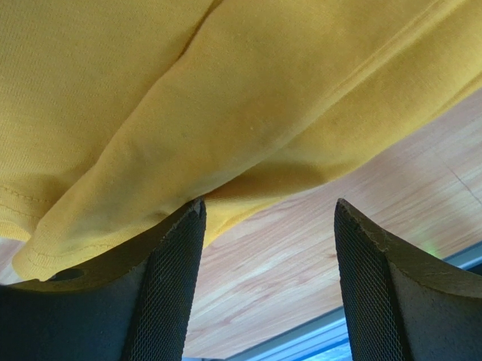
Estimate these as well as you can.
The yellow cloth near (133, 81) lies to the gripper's left.
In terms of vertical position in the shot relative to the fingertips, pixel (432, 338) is further down.
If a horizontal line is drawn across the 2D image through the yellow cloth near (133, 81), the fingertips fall below it.
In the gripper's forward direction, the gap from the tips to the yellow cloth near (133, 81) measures 7 mm.
